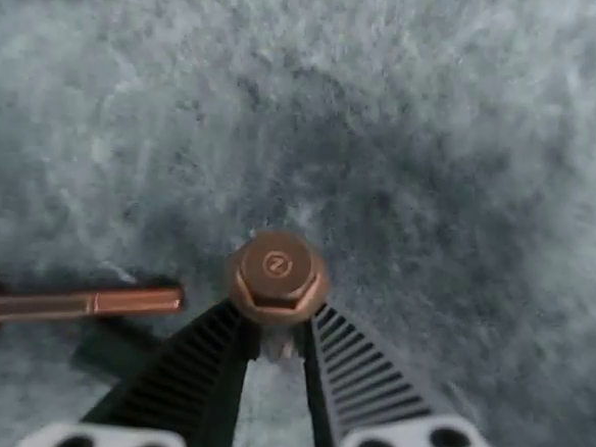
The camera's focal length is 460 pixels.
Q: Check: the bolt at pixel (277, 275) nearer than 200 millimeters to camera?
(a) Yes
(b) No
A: (a) Yes
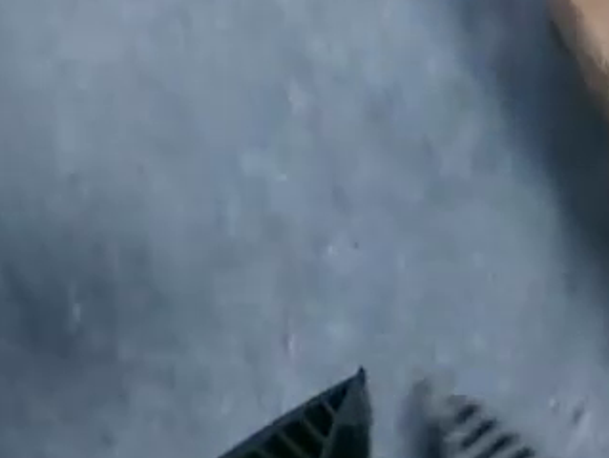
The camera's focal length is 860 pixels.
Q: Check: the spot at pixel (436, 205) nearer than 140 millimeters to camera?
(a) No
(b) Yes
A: (a) No
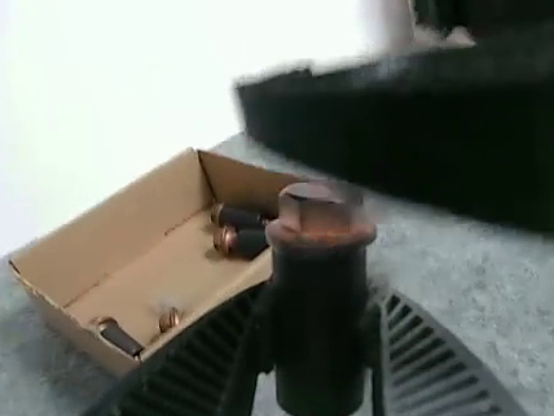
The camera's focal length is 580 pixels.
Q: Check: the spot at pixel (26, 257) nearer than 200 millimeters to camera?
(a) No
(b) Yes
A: (a) No
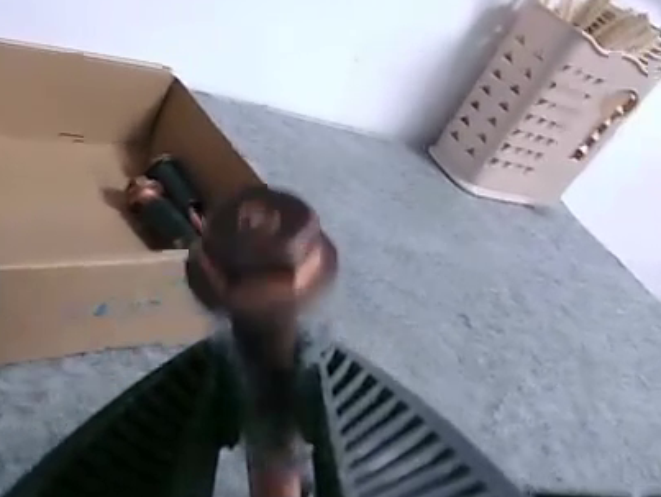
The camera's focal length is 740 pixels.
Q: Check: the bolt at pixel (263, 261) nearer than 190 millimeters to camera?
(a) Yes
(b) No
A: (a) Yes
